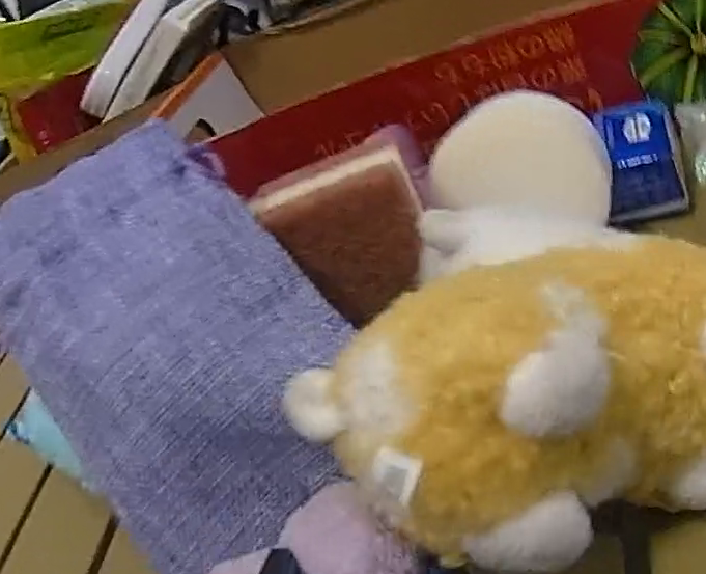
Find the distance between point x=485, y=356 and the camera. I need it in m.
0.134 meters.
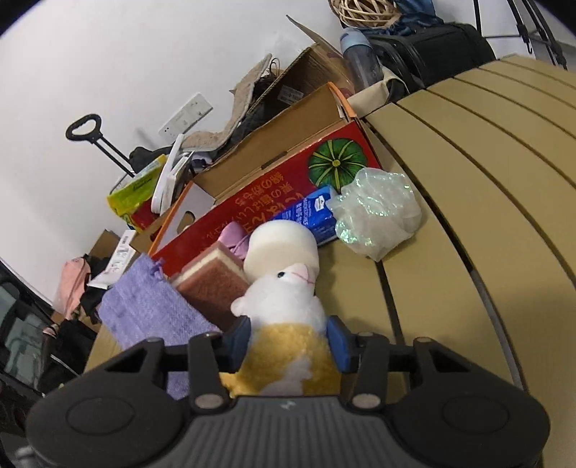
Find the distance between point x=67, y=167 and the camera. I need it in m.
1.012 meters.
